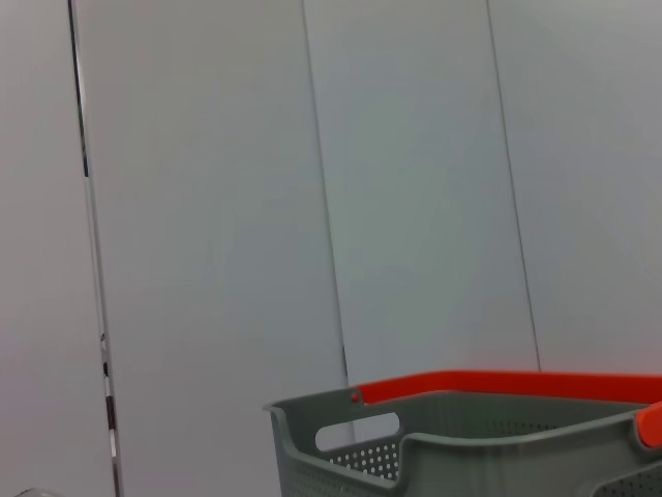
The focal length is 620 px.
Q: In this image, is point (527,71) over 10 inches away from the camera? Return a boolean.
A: True
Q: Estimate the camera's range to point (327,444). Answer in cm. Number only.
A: 96.2
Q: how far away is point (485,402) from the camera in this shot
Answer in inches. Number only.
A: 27.8
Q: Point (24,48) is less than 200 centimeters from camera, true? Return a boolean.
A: True
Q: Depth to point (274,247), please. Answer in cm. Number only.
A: 96.8
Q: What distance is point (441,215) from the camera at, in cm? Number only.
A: 80.9
